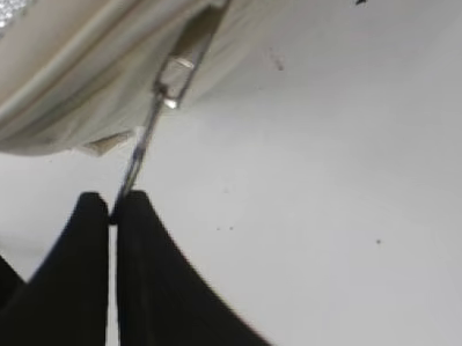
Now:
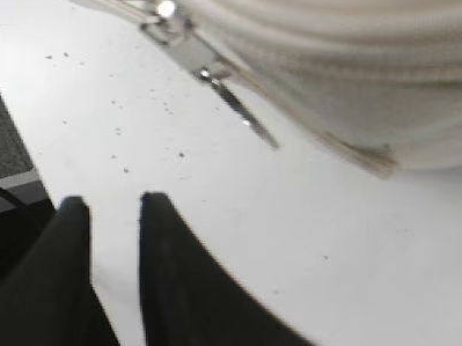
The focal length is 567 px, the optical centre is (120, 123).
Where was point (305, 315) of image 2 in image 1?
hidden
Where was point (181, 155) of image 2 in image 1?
hidden
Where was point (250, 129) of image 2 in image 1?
hidden
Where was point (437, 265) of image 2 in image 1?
[211, 170]
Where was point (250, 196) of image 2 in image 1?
[82, 155]
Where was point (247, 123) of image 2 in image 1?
hidden
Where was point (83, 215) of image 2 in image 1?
on the gripper
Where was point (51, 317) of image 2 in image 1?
on the gripper
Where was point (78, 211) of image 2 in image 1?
on the gripper
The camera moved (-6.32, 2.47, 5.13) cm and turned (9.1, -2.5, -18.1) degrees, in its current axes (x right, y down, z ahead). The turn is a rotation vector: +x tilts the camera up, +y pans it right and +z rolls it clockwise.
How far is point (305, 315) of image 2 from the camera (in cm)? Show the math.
In image 1: hidden, so can't triangulate
Depth by eye ≈ 19.0 cm
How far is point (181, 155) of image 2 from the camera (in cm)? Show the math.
In image 1: hidden, so can't triangulate
Depth by eye ≈ 22.0 cm
